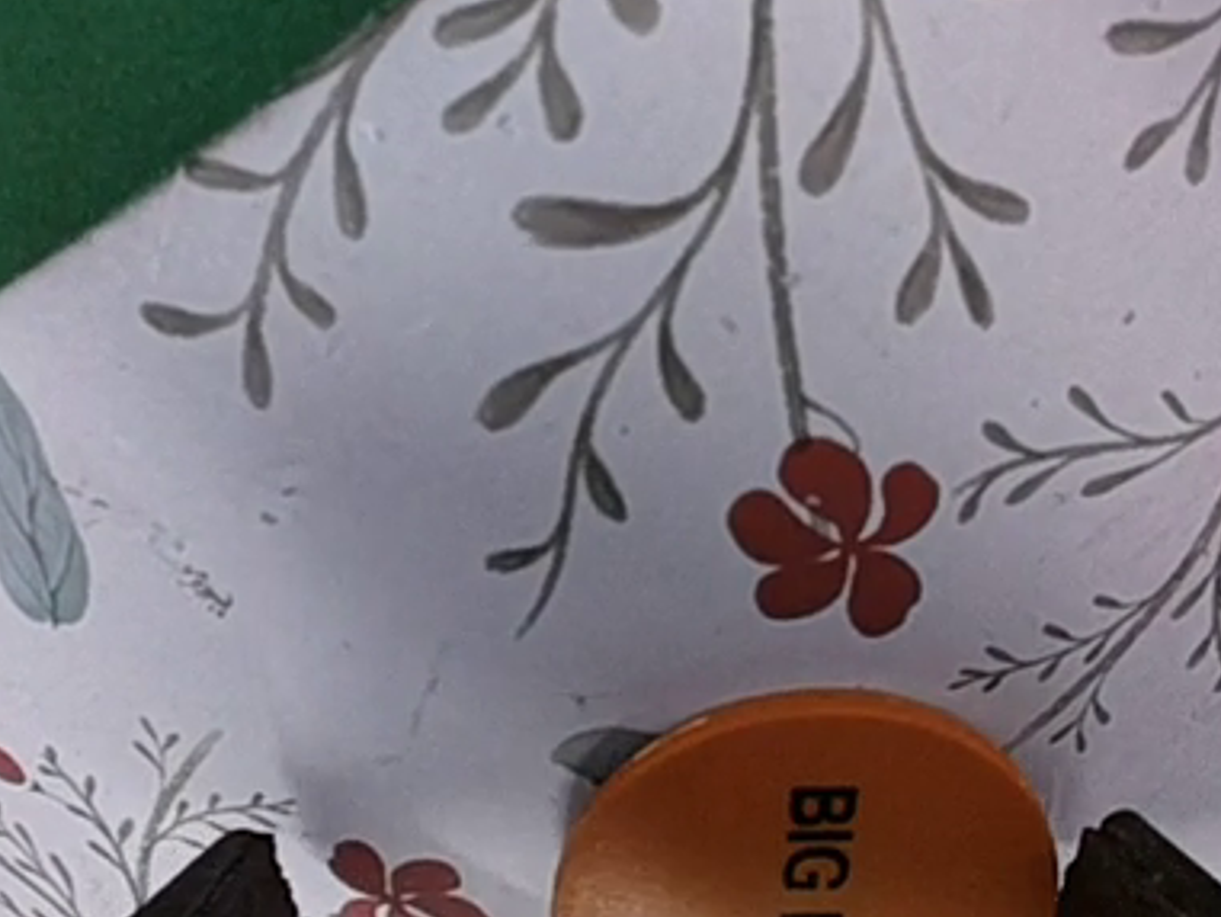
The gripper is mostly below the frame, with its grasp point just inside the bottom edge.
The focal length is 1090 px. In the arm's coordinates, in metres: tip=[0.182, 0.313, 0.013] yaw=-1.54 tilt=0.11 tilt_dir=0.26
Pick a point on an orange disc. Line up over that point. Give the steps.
Orange disc: pixel (805, 896)
Spot straight below the gripper: (680, 888)
Gap right in the image: about 0.011 m
Gap up in the image: about 0.001 m
Image right, in the arm's axes = (cos(yaw), sin(yaw)) = (cos(-1.54), sin(-1.54)) = (0.031, -1.000)
Image up, in the arm's axes = (-sin(yaw), cos(yaw)) = (1.000, 0.031)
Move = gap right * image right + gap up * image up = 0.011 * (0.031, -1.000) + 0.001 * (1.000, 0.031) = (0.001, -0.011) m
Target = tip + move = (0.182, 0.313) + (0.001, -0.011) = (0.183, 0.302) m
Distance to move = sqrt(0.001^2 + (-0.011)^2) = 0.011 m
Lined up already (within 0.02 m)? 0.011 < 0.02, so yes
